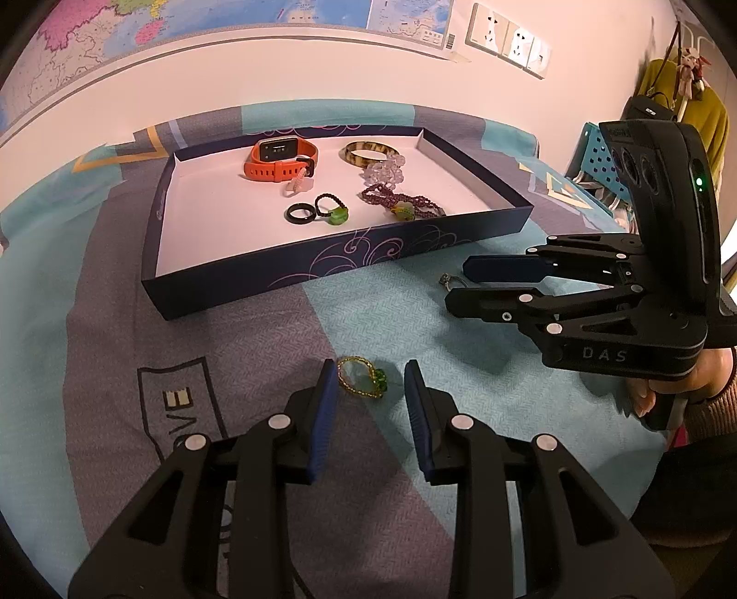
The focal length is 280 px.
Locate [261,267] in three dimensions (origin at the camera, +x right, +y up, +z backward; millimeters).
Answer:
(-59, 17, -144)

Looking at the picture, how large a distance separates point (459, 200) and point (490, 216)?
0.065 m

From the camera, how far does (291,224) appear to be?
7.74 inches

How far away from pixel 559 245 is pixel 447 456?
15.2cm

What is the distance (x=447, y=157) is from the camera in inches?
11.74

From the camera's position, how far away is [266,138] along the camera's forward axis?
24.7cm

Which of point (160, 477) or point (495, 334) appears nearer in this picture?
point (160, 477)

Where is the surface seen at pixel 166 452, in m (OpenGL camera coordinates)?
(-0.091, -0.068, -0.088)

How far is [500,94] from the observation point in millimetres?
411

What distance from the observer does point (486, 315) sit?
13.7cm

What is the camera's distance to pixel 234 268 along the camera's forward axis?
13.5 centimetres

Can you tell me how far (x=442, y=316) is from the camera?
0.533ft

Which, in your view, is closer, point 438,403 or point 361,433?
point 438,403

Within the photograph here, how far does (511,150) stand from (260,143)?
520 mm

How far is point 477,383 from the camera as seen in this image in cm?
13.7

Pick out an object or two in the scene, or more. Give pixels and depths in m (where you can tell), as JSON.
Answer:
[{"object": "amber bangle", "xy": [368, 151]}, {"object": "orange watch", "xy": [281, 159]}, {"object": "black ring", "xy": [301, 214]}, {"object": "dark blue tray", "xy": [295, 270], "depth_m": 0.155}]

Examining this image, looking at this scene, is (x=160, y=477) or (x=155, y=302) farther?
(x=155, y=302)

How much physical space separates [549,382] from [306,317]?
0.149 metres
